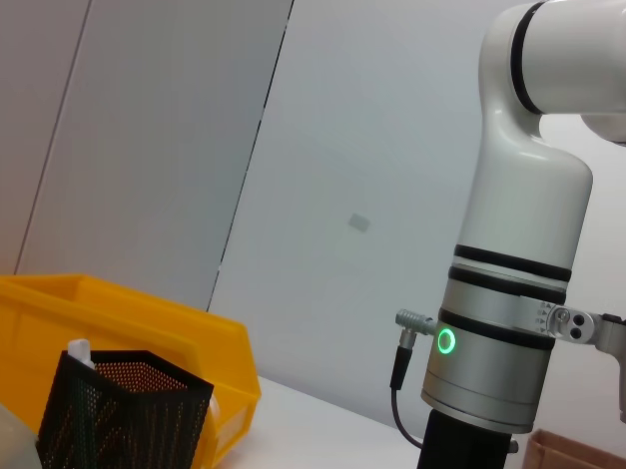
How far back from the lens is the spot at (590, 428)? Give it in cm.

254.5cm.

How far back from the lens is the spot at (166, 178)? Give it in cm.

76.6cm.

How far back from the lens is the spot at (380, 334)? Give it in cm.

89.1cm.

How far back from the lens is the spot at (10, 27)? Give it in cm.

50.5cm.

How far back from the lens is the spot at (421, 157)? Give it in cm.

89.2cm.

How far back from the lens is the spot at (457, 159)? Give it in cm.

87.9cm.

